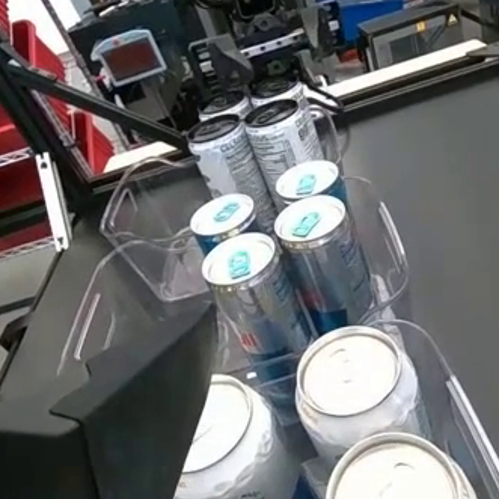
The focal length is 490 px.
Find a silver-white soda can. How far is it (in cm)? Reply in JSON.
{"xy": [358, 383], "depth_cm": 24.1}
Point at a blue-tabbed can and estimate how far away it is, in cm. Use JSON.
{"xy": [314, 178], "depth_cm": 38.9}
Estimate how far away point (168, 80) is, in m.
2.995
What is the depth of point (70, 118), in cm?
184.0
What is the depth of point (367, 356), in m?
0.254
